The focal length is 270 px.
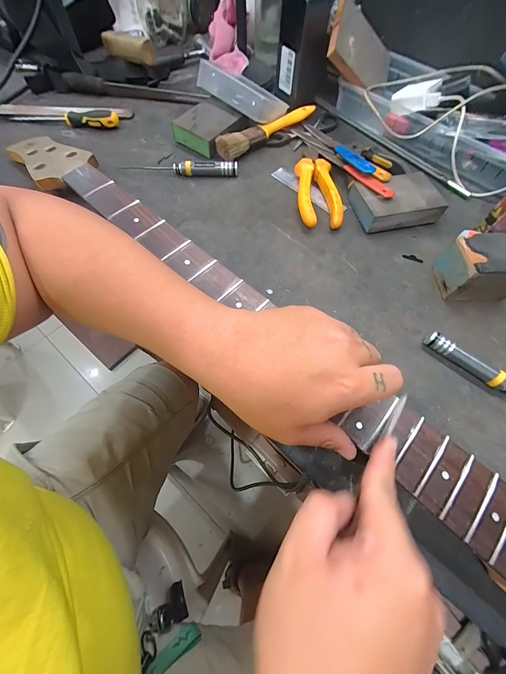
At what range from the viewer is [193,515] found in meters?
0.86

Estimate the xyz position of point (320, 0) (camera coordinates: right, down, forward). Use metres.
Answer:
(0.086, -0.427, 0.346)

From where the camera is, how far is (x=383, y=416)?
22.6cm

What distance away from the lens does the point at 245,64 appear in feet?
1.46

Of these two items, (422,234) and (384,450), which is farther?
(422,234)

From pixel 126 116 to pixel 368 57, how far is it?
38.7 cm

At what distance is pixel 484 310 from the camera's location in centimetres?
31.0

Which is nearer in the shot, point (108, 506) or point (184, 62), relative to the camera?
point (108, 506)

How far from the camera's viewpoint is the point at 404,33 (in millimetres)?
412

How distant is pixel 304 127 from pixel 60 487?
0.64 metres

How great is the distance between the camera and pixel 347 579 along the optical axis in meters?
0.13

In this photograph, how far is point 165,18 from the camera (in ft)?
1.76

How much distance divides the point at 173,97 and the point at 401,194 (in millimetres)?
406

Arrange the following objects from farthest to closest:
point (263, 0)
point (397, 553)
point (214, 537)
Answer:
point (214, 537) → point (263, 0) → point (397, 553)

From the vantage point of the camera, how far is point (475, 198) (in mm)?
377

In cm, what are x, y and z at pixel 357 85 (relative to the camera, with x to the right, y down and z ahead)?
(15.6, -37.4, 40.6)

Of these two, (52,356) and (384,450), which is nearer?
(384,450)

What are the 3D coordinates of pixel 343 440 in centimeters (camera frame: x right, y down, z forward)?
(7.2, 8.2, 21.6)

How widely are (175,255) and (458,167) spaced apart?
43.0 centimetres

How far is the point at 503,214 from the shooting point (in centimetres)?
31.2

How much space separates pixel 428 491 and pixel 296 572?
127 mm

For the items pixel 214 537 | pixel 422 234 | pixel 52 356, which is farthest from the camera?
pixel 52 356

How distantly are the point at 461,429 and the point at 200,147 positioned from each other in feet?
1.57
